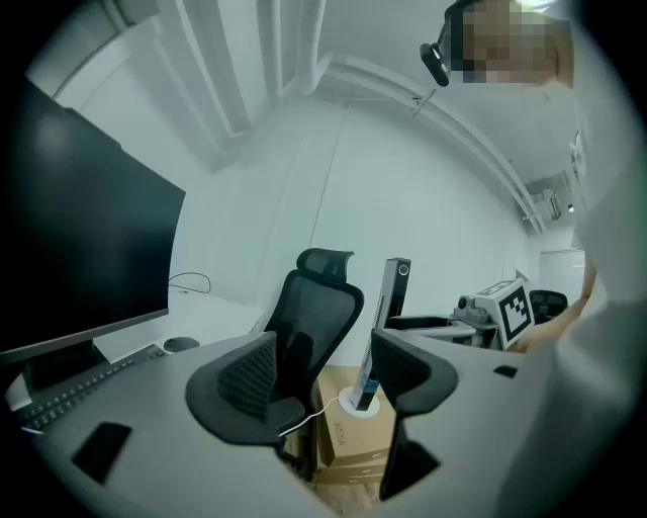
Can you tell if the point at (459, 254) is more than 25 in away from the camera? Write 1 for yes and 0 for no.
1

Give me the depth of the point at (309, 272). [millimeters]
793

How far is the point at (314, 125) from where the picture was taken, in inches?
45.7

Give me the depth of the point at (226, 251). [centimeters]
98.5

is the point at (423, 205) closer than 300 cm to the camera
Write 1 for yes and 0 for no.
1

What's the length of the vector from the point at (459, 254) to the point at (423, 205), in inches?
29.5

